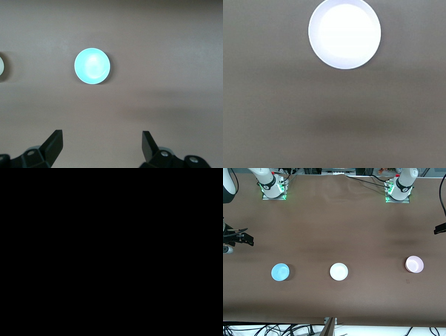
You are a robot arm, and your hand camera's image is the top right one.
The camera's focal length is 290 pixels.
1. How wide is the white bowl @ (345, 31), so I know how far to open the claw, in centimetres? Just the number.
12.8
